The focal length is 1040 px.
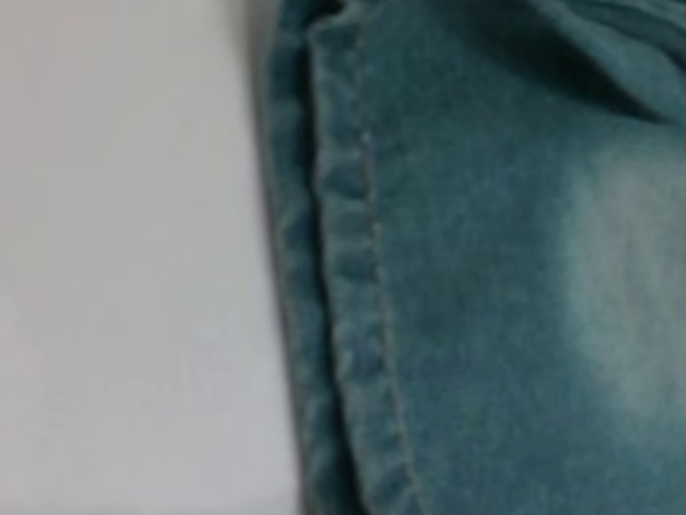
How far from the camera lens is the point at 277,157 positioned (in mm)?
205

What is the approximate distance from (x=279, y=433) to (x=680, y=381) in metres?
0.153

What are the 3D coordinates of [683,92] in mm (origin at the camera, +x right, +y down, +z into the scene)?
(96, -46, 290)

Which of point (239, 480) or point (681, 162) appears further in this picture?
point (681, 162)

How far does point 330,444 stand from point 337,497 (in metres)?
0.010

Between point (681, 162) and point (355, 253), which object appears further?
point (681, 162)

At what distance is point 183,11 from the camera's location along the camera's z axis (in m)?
0.197

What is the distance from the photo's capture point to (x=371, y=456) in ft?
0.681

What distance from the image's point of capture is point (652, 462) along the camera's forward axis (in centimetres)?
28.6

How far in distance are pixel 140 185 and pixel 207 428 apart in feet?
0.147

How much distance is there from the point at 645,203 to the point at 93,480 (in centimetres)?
19.2

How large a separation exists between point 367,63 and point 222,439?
0.086 m

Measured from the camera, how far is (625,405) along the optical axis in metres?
0.281

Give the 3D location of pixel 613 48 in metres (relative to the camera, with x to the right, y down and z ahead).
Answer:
(0.067, -0.052, 0.257)

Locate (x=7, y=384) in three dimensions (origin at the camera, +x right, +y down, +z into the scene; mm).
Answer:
(-51, 19, 162)

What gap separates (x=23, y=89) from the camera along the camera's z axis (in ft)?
0.562

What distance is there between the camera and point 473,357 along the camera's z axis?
0.773ft

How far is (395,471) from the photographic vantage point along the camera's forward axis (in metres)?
0.211

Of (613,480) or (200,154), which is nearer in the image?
(200,154)

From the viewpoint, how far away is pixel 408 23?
0.234m

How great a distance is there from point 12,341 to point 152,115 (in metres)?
0.049
